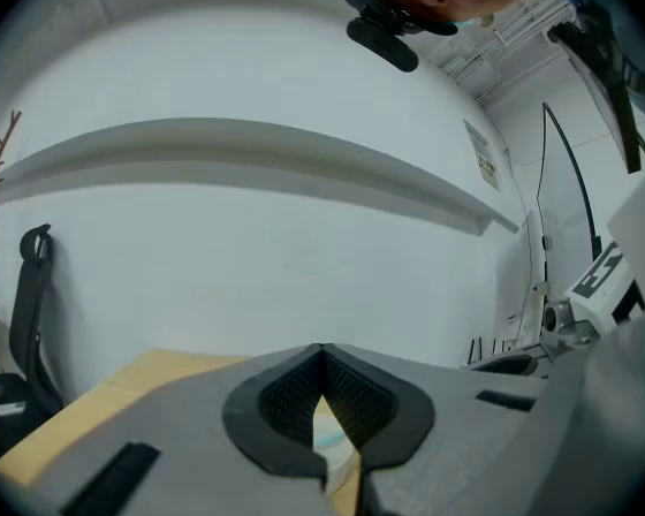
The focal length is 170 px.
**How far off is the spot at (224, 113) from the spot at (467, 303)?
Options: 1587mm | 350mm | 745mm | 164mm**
1587mm

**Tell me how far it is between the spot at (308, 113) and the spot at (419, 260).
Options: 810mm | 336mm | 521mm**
810mm

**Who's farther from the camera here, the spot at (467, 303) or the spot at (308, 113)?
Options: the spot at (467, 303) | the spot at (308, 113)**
the spot at (467, 303)

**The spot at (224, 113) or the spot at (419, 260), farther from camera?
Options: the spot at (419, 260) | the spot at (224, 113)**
the spot at (419, 260)

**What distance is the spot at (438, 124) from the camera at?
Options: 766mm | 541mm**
766mm

